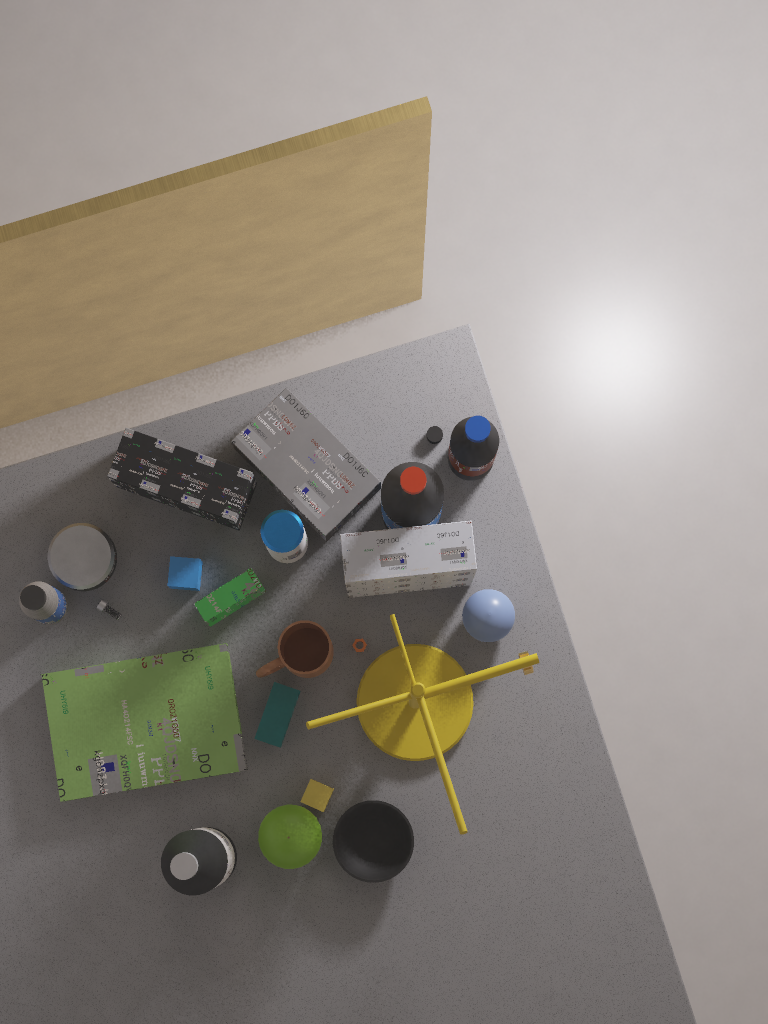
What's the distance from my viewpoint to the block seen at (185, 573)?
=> 2.70 m.
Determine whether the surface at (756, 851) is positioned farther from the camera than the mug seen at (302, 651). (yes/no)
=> Yes.
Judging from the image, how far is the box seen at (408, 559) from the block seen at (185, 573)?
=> 0.33 m.
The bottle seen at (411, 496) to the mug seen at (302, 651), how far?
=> 0.34 m.
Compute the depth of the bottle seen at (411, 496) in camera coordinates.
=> 2.48 m.
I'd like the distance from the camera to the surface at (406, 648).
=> 2.71 m.
